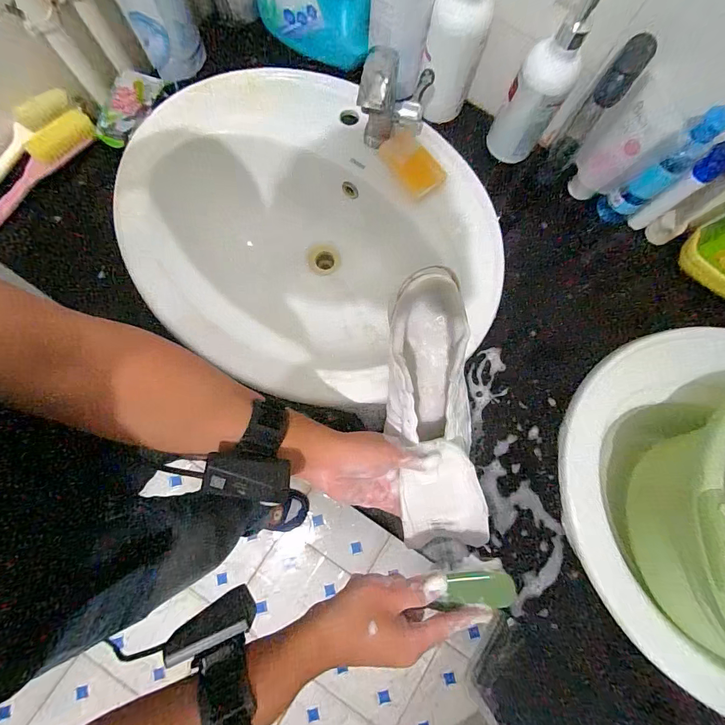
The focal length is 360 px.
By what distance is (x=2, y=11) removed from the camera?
409 mm

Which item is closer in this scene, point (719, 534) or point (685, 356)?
point (719, 534)

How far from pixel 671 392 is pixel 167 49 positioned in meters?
0.803

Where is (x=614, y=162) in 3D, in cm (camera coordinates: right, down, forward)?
(31.8, -25.2, 45.8)

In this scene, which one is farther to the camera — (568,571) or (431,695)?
(431,695)

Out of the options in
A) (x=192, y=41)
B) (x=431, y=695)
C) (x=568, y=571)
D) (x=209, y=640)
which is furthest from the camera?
(x=431, y=695)

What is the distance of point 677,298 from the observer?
0.498 metres

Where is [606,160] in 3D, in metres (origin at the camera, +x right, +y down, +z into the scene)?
(0.310, -0.257, 0.461)

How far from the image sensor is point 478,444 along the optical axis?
464 millimetres

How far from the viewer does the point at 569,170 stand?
0.495 m

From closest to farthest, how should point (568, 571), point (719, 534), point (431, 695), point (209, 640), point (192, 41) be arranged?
1. point (209, 640)
2. point (719, 534)
3. point (568, 571)
4. point (192, 41)
5. point (431, 695)

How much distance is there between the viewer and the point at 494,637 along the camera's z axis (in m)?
1.057

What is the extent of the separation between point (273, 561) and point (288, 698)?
0.940 m

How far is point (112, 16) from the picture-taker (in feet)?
1.524

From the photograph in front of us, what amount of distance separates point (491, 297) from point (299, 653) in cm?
43.8

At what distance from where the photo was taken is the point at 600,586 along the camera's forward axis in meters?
0.431

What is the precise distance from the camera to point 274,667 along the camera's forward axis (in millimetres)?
286

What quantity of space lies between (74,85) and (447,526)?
0.718 m

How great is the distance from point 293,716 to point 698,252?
145.0 centimetres

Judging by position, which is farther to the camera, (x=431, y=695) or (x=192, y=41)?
(x=431, y=695)

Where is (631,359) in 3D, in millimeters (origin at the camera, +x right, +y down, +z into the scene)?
(350, -4, 472)

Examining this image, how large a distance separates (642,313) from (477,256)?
0.241 m

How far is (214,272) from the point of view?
1.797 feet
